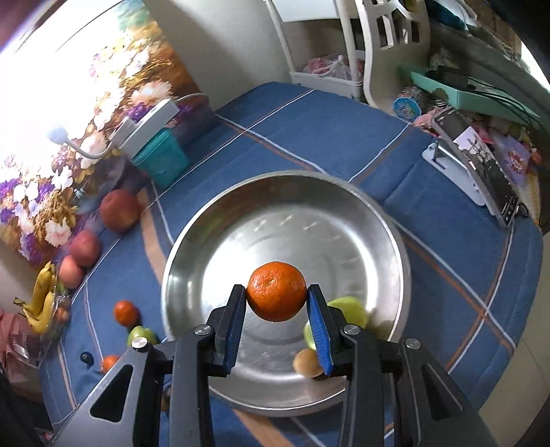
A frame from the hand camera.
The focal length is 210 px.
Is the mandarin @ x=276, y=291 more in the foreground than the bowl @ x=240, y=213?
yep

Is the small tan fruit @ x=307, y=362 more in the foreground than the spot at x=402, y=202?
yep

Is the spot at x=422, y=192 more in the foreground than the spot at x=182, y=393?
nope

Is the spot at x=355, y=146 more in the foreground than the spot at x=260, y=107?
yep

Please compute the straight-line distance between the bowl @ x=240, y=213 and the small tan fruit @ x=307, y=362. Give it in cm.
17.2

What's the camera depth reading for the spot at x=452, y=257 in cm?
15.6

